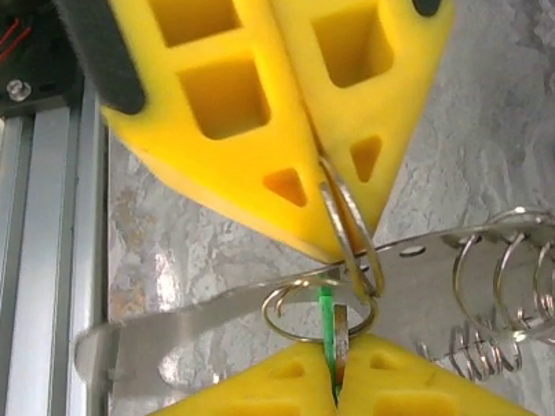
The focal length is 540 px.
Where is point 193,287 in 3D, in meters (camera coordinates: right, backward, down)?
(-0.041, -0.278, 0.039)

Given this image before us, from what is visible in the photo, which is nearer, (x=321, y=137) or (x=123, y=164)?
(x=321, y=137)

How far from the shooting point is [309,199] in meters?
0.077

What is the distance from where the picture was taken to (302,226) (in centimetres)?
7.7

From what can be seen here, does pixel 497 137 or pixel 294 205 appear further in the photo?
pixel 497 137

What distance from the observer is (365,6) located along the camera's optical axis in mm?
73

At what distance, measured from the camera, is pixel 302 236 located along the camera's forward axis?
0.255 feet

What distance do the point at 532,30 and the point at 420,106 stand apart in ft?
0.923

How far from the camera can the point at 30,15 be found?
36.0 centimetres

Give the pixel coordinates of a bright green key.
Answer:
[328,327]

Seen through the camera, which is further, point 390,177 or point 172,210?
point 172,210

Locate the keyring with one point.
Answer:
(360, 245)

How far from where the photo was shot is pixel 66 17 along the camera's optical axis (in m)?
0.068

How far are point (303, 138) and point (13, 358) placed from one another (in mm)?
258

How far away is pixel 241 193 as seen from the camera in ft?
0.245

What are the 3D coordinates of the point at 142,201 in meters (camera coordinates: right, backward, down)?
(-0.073, -0.304, -0.004)

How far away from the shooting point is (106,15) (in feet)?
0.223

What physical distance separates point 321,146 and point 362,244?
1.6 cm
